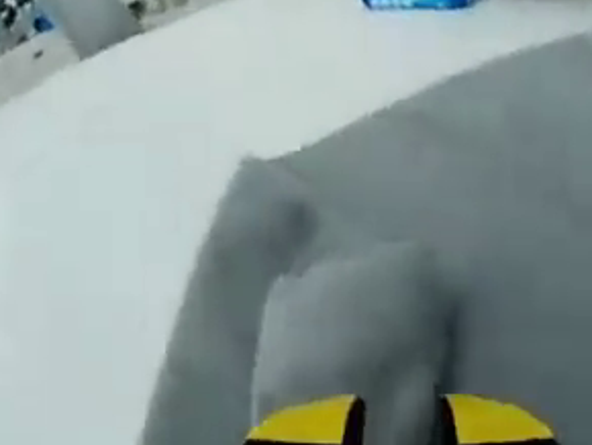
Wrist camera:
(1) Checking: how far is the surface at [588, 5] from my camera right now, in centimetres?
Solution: about 48.2 cm
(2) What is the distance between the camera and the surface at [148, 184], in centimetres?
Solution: about 33.1 cm
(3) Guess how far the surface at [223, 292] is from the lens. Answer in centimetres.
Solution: about 21.4 cm
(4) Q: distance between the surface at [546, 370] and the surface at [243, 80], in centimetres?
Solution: about 42.4 cm
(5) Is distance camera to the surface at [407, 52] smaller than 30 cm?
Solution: no
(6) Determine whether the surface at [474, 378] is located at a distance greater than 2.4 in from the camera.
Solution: yes
